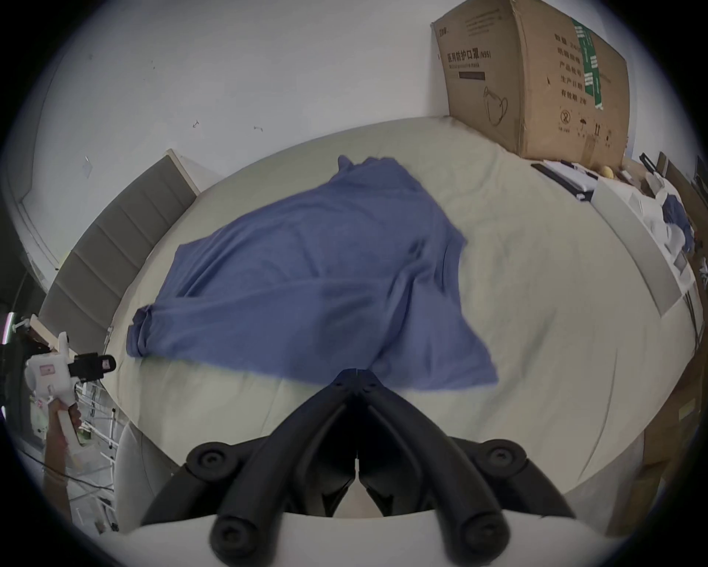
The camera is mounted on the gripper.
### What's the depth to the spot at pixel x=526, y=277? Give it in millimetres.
186 mm

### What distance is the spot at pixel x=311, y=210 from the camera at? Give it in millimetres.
350 mm

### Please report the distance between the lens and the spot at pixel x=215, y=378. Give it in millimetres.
214 mm

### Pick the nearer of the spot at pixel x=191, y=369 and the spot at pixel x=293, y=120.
the spot at pixel x=191, y=369

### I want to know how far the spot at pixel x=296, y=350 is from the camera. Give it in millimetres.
206 mm

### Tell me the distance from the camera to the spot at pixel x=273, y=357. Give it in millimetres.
208 mm

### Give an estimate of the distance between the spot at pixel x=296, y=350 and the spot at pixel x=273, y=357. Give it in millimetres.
29 mm

